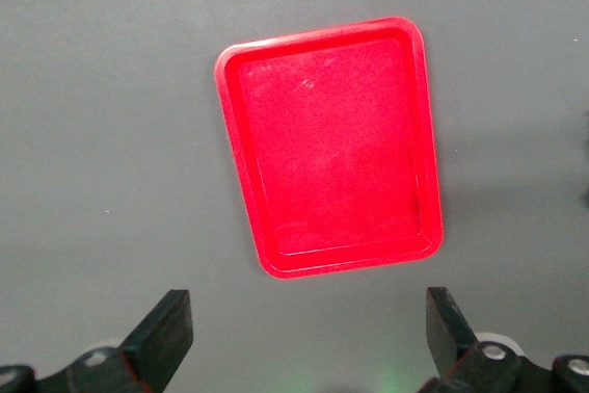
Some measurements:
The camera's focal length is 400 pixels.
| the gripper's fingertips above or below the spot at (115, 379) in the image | above |
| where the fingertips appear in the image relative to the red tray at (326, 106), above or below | below |
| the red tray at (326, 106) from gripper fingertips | 40.7cm |
